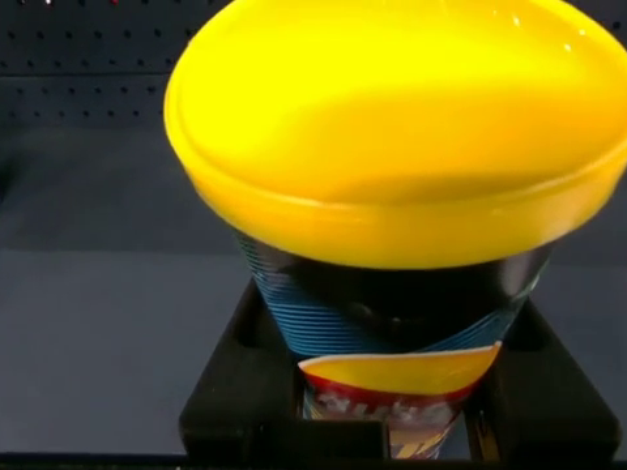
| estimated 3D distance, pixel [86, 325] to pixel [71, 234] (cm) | 9 |
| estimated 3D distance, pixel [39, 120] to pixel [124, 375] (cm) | 30 |
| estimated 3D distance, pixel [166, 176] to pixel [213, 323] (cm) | 15 |
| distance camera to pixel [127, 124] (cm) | 42 |
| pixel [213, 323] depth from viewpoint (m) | 0.26 |
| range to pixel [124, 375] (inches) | 10 |
